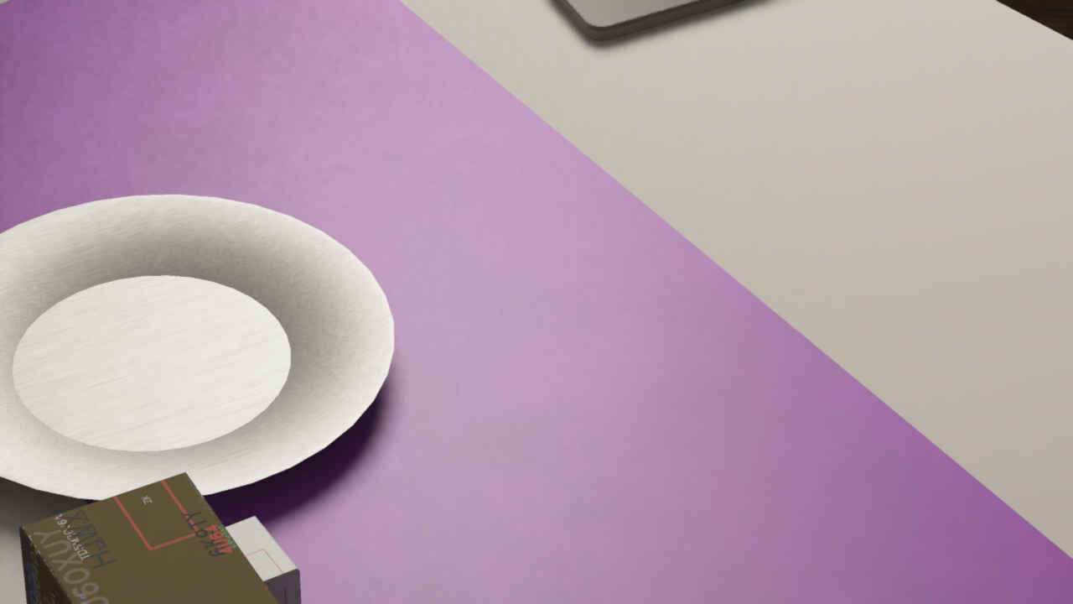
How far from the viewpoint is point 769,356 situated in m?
1.87

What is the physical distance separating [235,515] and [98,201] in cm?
21.0

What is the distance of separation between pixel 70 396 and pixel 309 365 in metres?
0.10

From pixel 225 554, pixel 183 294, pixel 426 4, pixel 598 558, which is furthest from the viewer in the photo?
pixel 426 4

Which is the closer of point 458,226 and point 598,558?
point 598,558

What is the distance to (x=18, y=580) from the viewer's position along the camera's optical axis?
1.75m

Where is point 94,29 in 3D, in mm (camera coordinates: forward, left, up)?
(2063, 213, 131)

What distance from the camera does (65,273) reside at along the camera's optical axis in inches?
74.83

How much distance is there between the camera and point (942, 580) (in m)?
1.75

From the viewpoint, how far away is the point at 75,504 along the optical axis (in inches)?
70.57

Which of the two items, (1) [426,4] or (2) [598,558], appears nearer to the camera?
(2) [598,558]

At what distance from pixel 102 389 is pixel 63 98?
22.3cm

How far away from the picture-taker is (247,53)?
2.05m

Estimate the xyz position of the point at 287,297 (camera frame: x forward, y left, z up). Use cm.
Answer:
(188.7, 11.0, 0.2)

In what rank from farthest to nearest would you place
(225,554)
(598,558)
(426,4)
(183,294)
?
(426,4) → (183,294) → (598,558) → (225,554)

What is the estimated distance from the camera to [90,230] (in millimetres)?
1918

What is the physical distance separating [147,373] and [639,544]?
0.24 m

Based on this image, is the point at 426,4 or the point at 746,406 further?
the point at 426,4

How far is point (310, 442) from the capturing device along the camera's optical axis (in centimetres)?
180.0

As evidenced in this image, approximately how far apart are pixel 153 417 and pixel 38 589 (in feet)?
1.02

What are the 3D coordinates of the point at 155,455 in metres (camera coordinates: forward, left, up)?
(1.806, 0.161, -0.065)

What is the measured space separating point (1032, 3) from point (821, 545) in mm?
1401

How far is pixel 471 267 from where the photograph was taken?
1.92 metres
